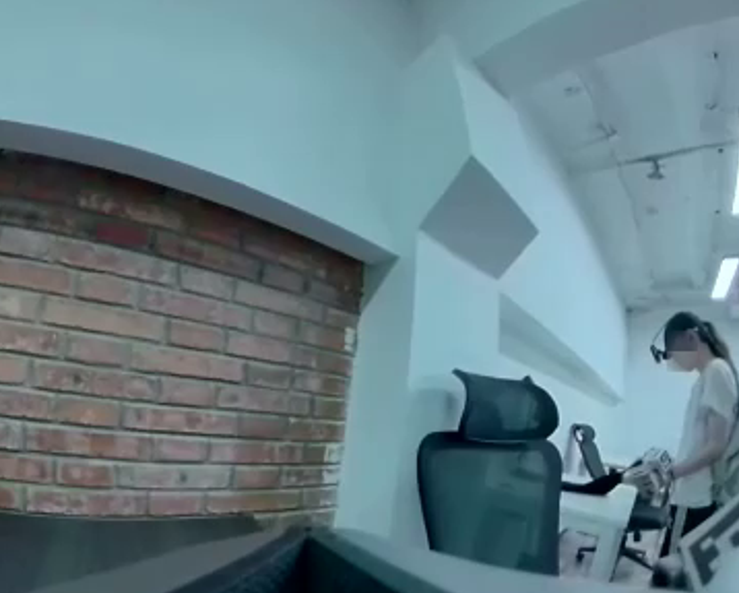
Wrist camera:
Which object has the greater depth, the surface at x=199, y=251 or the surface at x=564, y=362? Of the surface at x=199, y=251 and the surface at x=564, y=362, the more remote from the camera is the surface at x=564, y=362.
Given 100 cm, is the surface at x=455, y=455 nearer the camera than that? Yes.
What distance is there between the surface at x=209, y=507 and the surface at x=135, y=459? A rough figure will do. A straight line from the surface at x=209, y=507 to the surface at x=135, y=459 would be 19 cm long.
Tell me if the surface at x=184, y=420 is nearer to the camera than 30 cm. No.
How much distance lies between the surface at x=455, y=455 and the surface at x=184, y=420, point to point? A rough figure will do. The straight-line distance between the surface at x=455, y=455 and the surface at x=184, y=420 is 55 cm.
